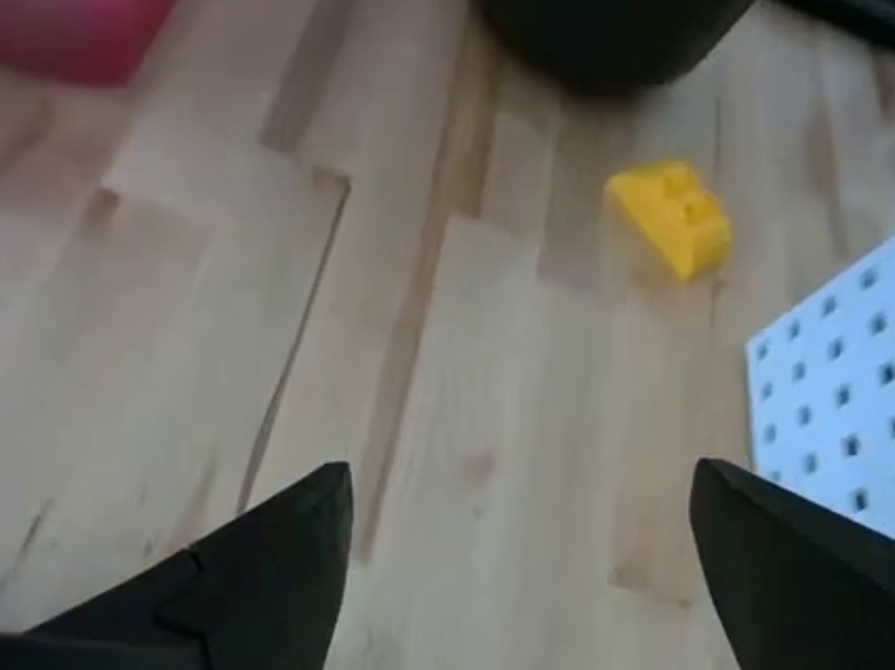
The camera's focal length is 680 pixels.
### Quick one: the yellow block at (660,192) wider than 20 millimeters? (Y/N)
Y.

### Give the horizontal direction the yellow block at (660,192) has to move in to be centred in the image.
left

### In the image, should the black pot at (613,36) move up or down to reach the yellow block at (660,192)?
down

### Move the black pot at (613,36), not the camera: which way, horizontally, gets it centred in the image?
left

